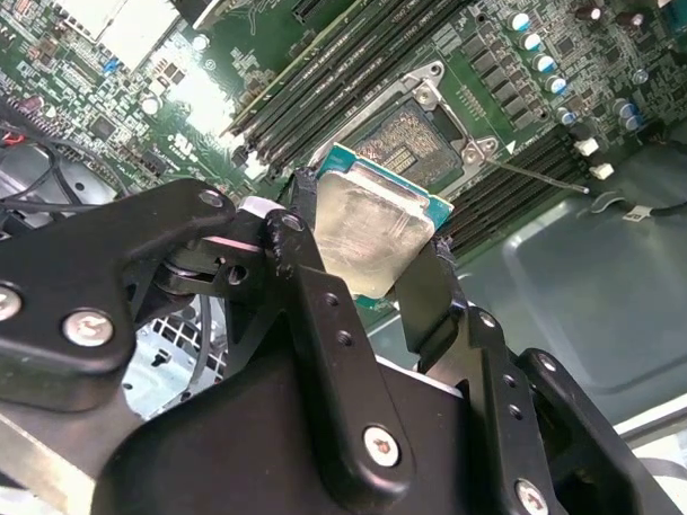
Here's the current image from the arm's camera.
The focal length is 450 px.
The distance from the camera to the point at (449, 52) is 0.234 m.
In camera coordinates, the point at (491, 35) has a depth of 0.230 m.
The camera sees the point at (395, 251) at a depth of 0.152 m.
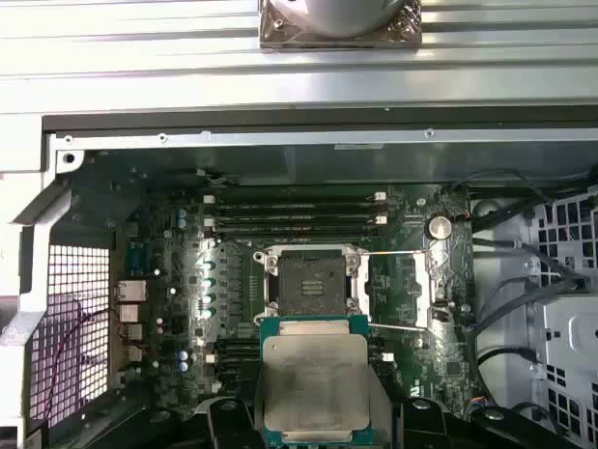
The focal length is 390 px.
The distance from the camera to the point at (15, 102) is 0.199 m.
In camera coordinates, the point at (299, 221) has a depth of 0.341 m.
The camera sees the point at (593, 192) at a depth of 0.281 m.
